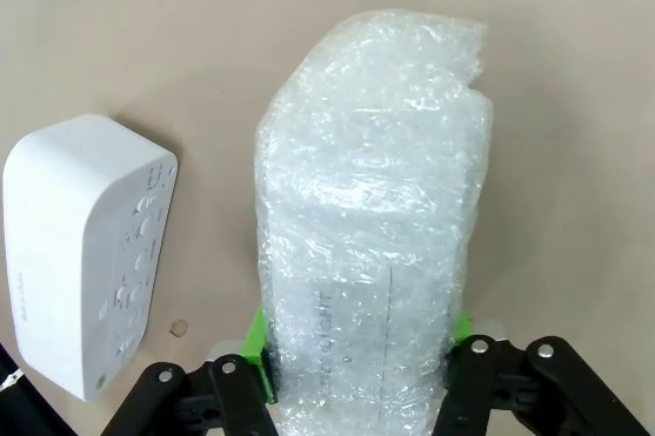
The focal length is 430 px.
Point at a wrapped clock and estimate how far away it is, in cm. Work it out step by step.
Location: (372, 226)
Edges: (258, 229), (472, 229)
Size in pixels = 472 - 258 = 214 px
True size ≈ 5.2 cm
Depth = focal length * true size / size in pixels = 430 * 5.2 / 214 = 10.4 cm
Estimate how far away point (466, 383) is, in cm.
8.7
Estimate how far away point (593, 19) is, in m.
0.14
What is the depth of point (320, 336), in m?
0.11
